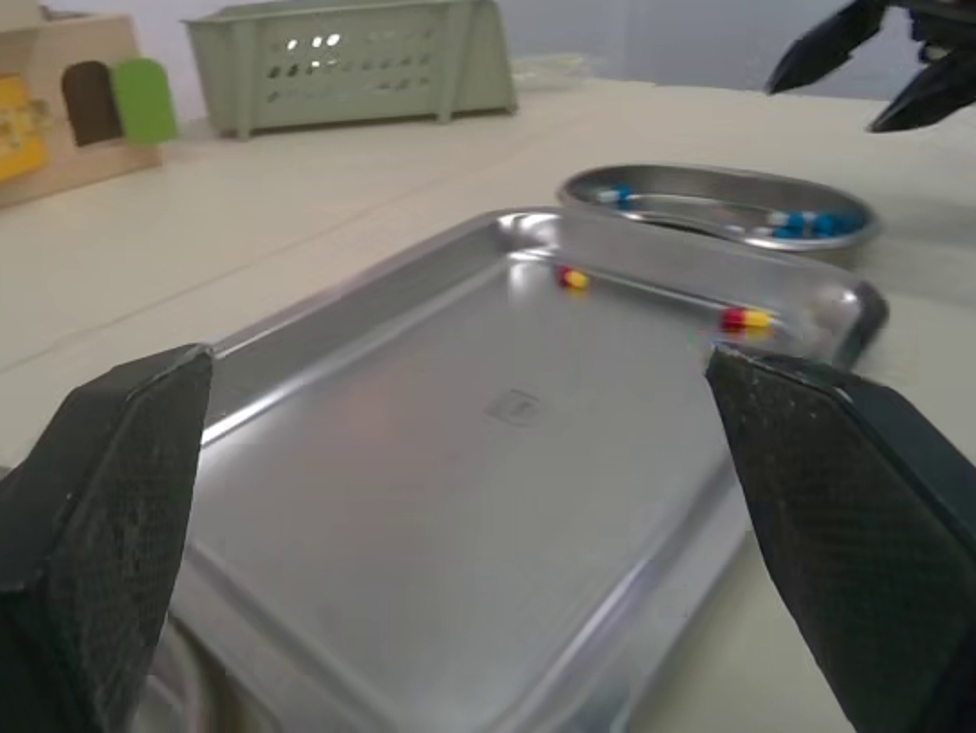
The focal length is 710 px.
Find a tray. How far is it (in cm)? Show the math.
Location: (729, 204)
Edge pixels: (581, 173), (877, 234)
Size in pixels = √((877 - 581)² + (234 - 173)²) = 302 px
Physical size ≈ 17.3 cm
Depth = focal length · physical size / size in pixels = 710 · 17.3 / 302 = 40.7 cm
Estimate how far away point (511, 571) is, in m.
0.206
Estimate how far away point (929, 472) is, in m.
0.063
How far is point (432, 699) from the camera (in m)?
0.178
